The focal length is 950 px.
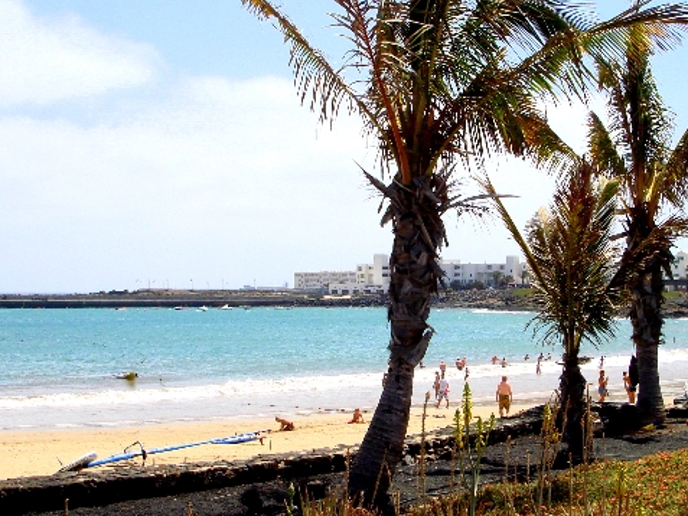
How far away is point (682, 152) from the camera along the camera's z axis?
1326cm

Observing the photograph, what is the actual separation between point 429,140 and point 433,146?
0.07m

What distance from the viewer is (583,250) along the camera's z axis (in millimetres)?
11066

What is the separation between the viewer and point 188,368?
4573cm

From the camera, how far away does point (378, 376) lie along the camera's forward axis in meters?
40.9

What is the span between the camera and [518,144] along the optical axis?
389 inches

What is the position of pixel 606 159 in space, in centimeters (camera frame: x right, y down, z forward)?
(382, -144, 1358)

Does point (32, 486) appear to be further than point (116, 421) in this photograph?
No

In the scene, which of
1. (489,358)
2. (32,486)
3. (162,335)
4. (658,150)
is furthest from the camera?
(162,335)

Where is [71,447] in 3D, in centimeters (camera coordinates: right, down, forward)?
(-554, 387, 1970)

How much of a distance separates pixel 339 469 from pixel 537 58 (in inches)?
180

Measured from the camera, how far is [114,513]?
7.75 meters

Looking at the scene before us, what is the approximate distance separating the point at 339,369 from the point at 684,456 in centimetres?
3575

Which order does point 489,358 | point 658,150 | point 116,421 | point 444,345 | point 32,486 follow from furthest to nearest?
point 444,345 > point 489,358 > point 116,421 > point 658,150 > point 32,486

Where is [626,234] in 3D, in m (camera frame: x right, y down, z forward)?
(3.96, -0.34, 13.03)

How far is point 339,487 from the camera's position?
7.90 meters

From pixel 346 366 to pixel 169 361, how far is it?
392 inches

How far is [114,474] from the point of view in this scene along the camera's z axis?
8321mm

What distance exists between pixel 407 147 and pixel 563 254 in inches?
137

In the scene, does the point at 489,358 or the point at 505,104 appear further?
the point at 489,358

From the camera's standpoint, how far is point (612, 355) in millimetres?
55823

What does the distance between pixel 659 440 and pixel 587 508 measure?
9133mm
